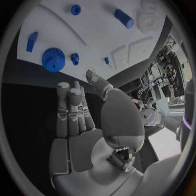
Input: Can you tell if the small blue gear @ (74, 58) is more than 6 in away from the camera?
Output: Nope
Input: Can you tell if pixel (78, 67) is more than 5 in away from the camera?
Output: Yep
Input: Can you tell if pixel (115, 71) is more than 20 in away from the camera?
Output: Nope
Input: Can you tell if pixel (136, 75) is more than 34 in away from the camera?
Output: Nope
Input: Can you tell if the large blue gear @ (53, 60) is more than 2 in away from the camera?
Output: Yep
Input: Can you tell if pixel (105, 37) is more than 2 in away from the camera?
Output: Yep
